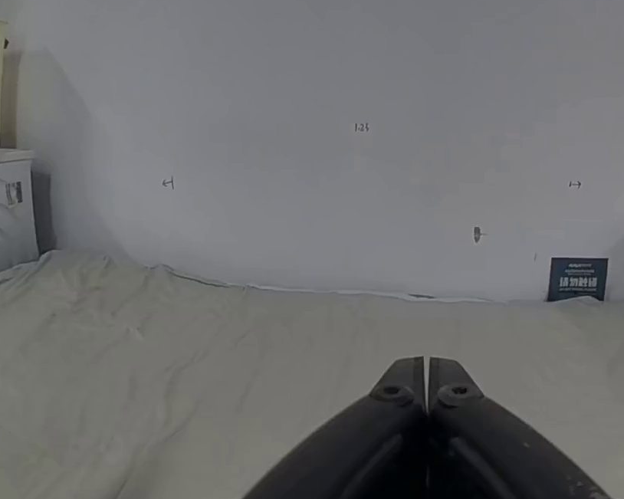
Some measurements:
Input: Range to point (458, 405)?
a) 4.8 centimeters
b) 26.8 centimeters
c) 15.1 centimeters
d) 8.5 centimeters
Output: d
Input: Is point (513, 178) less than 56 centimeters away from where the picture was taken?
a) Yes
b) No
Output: b
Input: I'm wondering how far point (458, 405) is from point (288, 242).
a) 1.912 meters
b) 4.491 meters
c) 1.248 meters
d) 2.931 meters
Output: c
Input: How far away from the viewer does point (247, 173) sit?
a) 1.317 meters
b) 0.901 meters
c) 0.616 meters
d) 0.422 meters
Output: a
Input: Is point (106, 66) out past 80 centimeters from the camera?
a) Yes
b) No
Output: a
